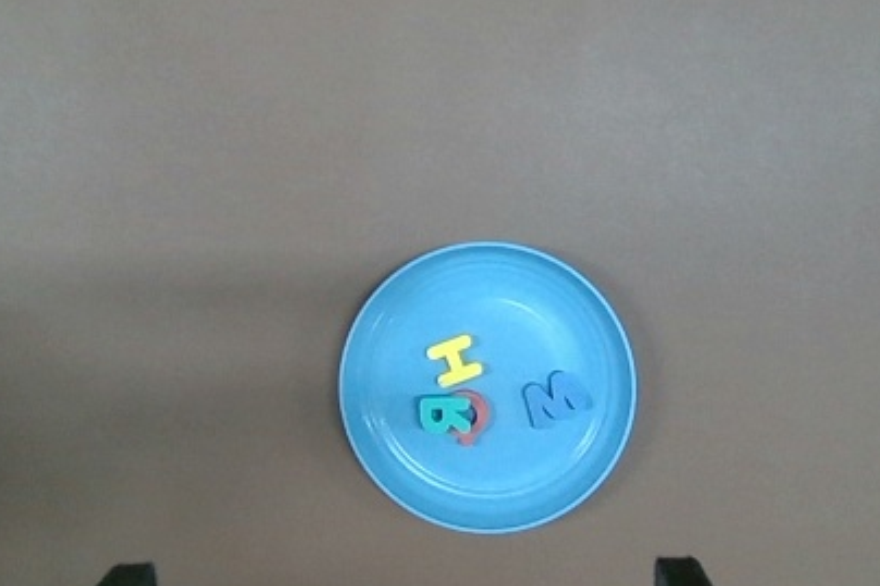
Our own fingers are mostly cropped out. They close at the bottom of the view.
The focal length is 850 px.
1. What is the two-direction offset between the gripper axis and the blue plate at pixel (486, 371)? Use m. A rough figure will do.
Right by 0.03 meters, then down by 0.06 meters
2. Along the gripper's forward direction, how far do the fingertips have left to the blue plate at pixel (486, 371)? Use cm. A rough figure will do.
Around 41 centimeters
